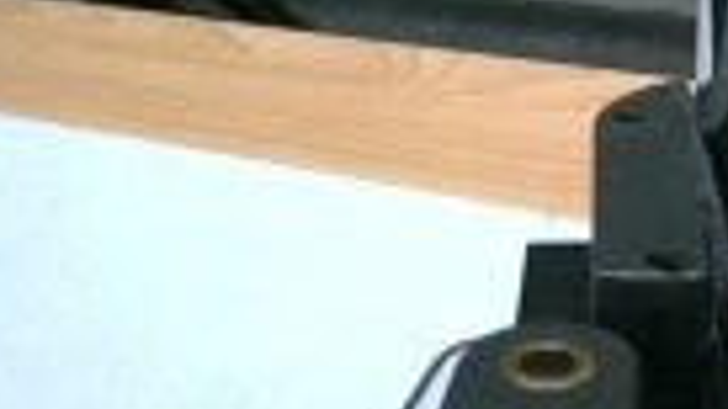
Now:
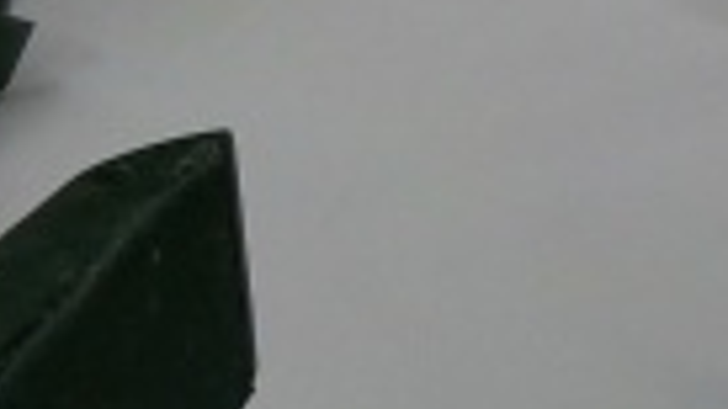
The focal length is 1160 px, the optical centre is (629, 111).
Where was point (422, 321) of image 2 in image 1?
out of view
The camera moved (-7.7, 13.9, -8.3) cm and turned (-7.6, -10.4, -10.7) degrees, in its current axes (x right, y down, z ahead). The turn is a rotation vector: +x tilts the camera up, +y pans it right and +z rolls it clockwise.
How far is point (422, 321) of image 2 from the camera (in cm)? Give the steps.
Match in image 1: out of view, so can't triangulate
Depth by eye ≈ 25.2 cm
